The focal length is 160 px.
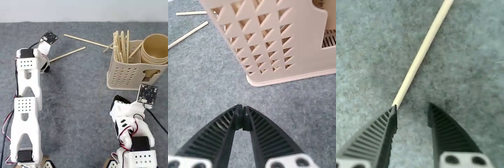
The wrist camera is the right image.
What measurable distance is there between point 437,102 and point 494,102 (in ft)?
0.12

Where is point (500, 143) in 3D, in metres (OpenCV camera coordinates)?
(0.055, 0.040, 0.111)

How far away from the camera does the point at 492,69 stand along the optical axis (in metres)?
0.11

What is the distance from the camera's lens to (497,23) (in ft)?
0.33

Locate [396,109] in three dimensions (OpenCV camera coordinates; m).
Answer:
(-0.017, 0.019, 0.116)

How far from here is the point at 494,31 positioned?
0.10 m

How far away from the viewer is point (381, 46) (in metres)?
0.11

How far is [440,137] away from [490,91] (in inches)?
1.84

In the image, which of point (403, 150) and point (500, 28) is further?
point (403, 150)

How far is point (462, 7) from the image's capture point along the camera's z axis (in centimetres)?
10.3

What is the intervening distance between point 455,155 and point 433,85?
5.1cm

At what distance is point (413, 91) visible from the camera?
0.378 ft

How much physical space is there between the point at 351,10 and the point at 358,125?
88mm

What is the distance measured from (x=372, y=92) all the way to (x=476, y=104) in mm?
76

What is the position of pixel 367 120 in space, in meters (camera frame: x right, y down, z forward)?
(-0.041, 0.029, 0.123)

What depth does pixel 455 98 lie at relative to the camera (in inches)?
4.39

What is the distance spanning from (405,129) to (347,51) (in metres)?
0.07

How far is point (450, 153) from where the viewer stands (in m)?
0.07

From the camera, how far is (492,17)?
102mm
